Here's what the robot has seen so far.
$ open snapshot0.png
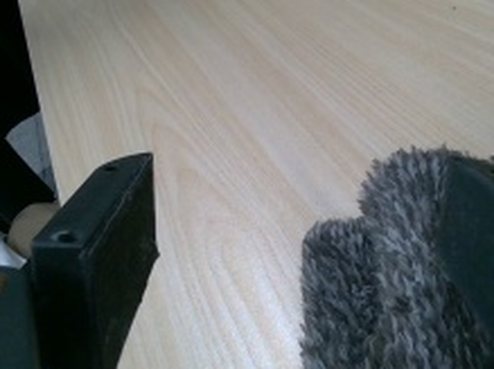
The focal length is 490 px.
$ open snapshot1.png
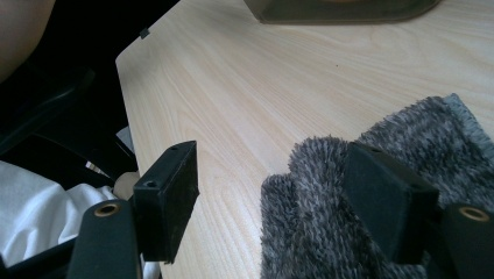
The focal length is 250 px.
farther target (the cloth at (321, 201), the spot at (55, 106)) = spot at (55, 106)
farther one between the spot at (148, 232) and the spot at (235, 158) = spot at (235, 158)
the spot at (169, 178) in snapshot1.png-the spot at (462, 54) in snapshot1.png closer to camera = spot at (169, 178) in snapshot1.png
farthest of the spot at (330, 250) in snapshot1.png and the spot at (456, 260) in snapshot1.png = spot at (330, 250) in snapshot1.png
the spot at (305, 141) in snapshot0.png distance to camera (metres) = 0.20
